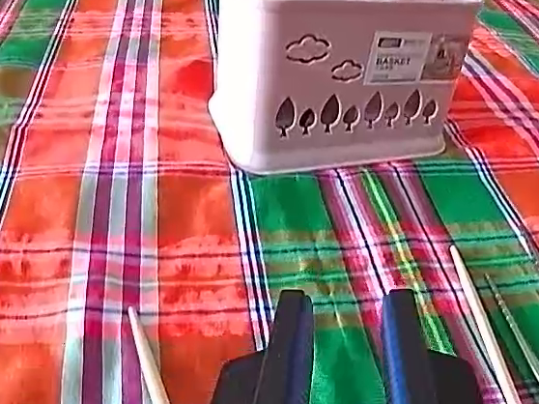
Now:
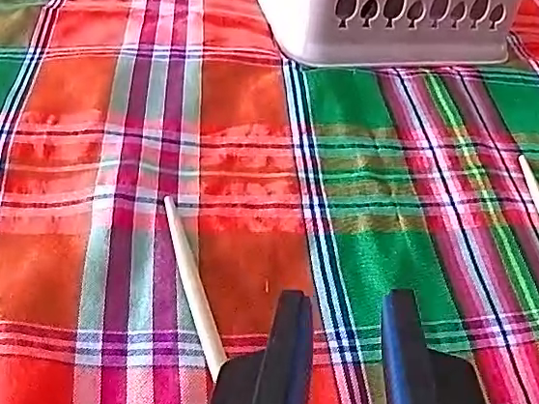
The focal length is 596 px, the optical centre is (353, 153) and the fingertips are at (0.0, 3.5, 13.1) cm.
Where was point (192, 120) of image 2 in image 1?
[150, 234]
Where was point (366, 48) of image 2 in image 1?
[308, 153]
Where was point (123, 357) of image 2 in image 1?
out of view
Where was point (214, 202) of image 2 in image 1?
[171, 310]
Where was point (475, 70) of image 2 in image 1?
[412, 164]
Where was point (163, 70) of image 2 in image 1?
[123, 187]
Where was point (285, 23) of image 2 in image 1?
[232, 135]
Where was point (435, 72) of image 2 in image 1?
[372, 171]
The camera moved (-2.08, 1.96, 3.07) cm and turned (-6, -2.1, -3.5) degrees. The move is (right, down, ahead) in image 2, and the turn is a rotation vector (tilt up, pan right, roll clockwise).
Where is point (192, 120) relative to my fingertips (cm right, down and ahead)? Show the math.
Same point in image 1: (150, 234)
Lens distortion: too large to triangulate
Depth by eye ≈ 26.4 cm
Right of the camera ≈ -7.3 cm
Down from the camera ≈ -1.5 cm
From the fingertips = (right, down, depth) - fingertips = (-7.3, -1.5, 26.4) - (0.0, 3.5, 13.1) = (-7.3, -5.0, 13.3) cm
Between the fingers? no
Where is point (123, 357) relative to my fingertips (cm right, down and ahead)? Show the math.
Same point in image 1: out of view, so can't triangulate
Depth by eye ≈ 17.3 cm
Right of the camera ≈ -7.4 cm
Down from the camera ≈ 6.5 cm
From the fingertips = (right, down, depth) - fingertips = (-7.4, 6.5, 17.3) - (0.0, 3.5, 13.1) = (-7.4, 3.0, 4.2) cm
Between the fingers? no
